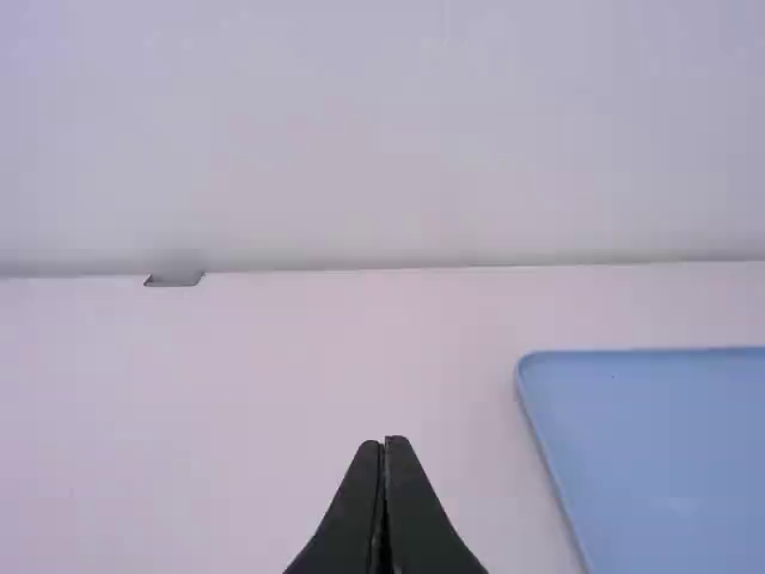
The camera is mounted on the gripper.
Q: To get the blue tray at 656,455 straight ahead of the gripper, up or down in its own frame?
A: It's down in the gripper's frame.
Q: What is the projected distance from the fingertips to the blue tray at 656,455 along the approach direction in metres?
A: Looks like 0.176 meters.
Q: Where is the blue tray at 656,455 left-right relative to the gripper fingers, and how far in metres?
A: That's 0.191 meters right.
